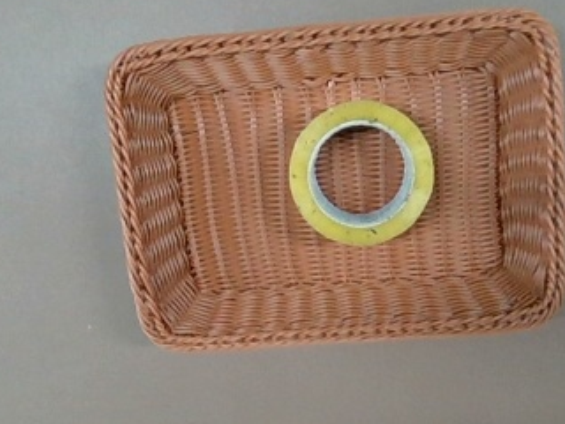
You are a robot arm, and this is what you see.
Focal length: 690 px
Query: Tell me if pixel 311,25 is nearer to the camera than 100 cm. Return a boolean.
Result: True
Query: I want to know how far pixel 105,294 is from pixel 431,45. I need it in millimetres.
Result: Looks like 354 mm.
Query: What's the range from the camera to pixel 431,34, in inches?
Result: I'd estimate 20 in.
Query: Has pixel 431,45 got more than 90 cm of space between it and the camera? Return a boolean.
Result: False
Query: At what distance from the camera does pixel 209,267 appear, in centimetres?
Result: 61 cm.
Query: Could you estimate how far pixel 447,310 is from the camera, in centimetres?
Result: 56 cm.
